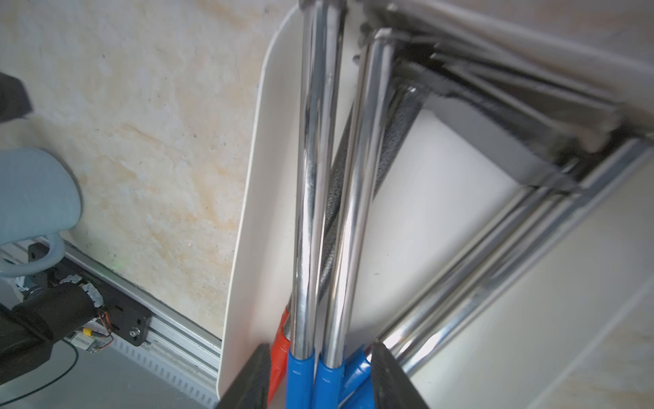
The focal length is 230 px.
Out of the spot at pixel 329,89 and the spot at pixel 455,173, closest to the camera is the spot at pixel 329,89.
Out of the spot at pixel 57,35 and the spot at pixel 80,204, closest to the camera is the spot at pixel 57,35.
Out of the spot at pixel 170,66 and the spot at pixel 151,268, closest to the camera is the spot at pixel 170,66.
